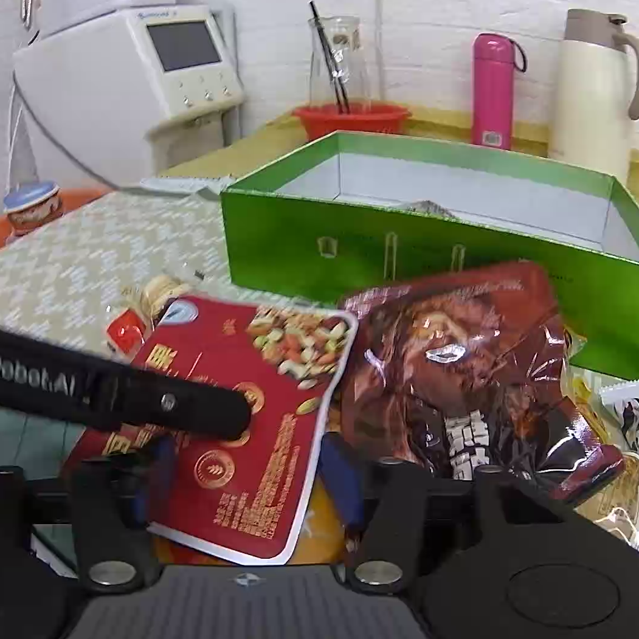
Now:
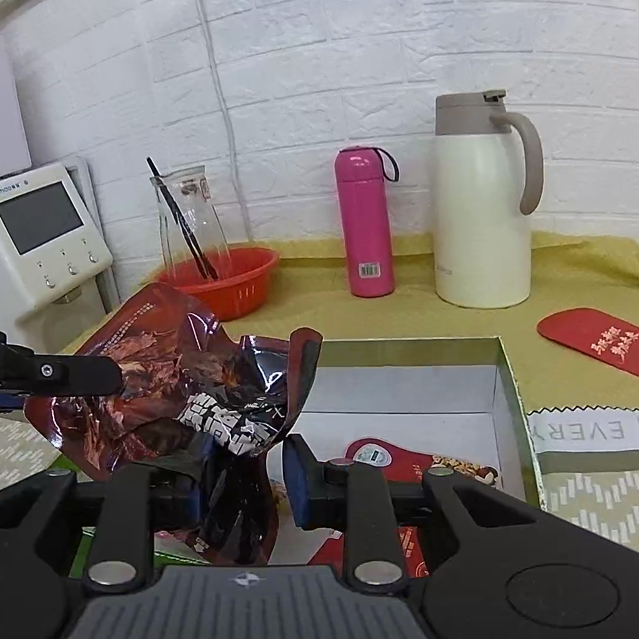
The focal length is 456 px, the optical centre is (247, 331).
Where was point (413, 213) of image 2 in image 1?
[533, 105]
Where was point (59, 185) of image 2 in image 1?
[203, 23]
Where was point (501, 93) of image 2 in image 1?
[623, 19]
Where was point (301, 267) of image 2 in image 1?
[426, 130]
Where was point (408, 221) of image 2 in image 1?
[528, 111]
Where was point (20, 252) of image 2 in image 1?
[165, 69]
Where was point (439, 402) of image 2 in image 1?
[562, 222]
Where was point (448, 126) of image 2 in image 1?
[576, 33]
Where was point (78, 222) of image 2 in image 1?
[217, 59]
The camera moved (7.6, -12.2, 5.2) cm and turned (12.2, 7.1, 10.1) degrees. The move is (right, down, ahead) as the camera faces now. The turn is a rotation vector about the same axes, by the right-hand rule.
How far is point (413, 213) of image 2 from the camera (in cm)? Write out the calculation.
In image 1: (533, 105)
Lens distortion: too large to triangulate
Depth ≈ 59.9 cm
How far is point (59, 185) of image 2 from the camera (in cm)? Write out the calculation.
In image 1: (203, 23)
Lens distortion: too large to triangulate
Depth ≈ 73.8 cm
